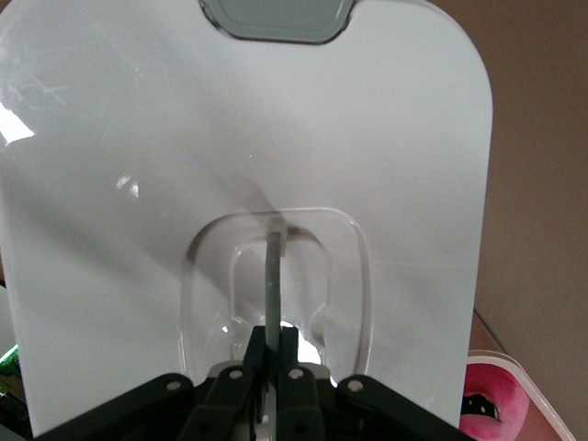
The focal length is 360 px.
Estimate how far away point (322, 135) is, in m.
0.182
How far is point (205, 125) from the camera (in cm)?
17.1
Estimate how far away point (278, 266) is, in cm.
15.9
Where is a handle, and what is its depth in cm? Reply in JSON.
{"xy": [274, 277], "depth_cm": 15.6}
